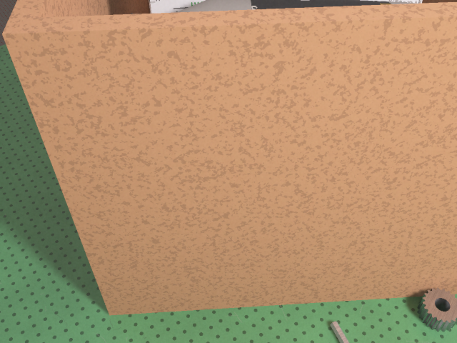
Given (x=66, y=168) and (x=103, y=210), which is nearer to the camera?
(x=66, y=168)

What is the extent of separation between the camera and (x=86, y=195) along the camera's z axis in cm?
25.2

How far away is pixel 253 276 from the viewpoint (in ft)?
1.046

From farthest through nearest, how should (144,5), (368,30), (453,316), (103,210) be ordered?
(144,5) → (453,316) → (103,210) → (368,30)

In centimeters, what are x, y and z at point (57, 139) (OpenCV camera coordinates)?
(-7.7, -1.4, 22.3)

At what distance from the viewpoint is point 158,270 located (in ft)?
1.007

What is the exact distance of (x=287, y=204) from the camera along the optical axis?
0.267m

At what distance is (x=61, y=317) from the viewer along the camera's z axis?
34.4cm

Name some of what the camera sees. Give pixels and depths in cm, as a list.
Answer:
- gear (434, 314): 32.9 cm

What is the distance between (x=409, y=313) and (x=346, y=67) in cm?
21.3

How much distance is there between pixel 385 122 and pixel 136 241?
15.0 cm

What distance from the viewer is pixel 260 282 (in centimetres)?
32.5

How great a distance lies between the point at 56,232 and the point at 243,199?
0.645 feet

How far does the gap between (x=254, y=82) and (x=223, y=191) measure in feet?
0.229

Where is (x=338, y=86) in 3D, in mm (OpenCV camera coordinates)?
(46, -36, 211)

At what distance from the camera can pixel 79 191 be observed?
0.250 meters

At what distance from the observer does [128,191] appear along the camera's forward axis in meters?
0.252

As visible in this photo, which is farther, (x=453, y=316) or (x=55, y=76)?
(x=453, y=316)
